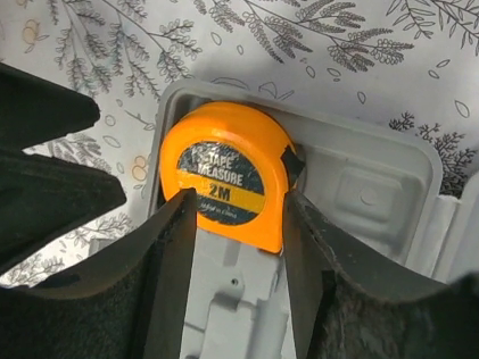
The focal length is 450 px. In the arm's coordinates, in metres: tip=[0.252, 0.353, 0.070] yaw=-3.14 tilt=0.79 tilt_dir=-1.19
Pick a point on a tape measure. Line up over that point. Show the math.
Tape measure: pixel (228, 150)
Where the gripper would land: (264, 181)
Error right in the image ≈ -0.014 m
Error up in the image ≈ 0.012 m
Image right, in the arm's axes = (cos(yaw), sin(yaw)) = (cos(-3.14), sin(-3.14)) = (-1.000, -0.002)
Image up, in the arm's axes = (-sin(yaw), cos(yaw)) = (0.002, -1.000)
Move = error right × image right + error up × image up = -0.014 × (-1.000, -0.002) + 0.012 × (0.002, -1.000) = (0.014, -0.012) m
New position = tip + move = (0.252, 0.353) + (0.014, -0.012) = (0.266, 0.341) m
Distance to move = √(0.014² + (-0.012)²) = 0.018 m
Lined up to begin with (within 0.02 m)? 0.018 < 0.02, so yes
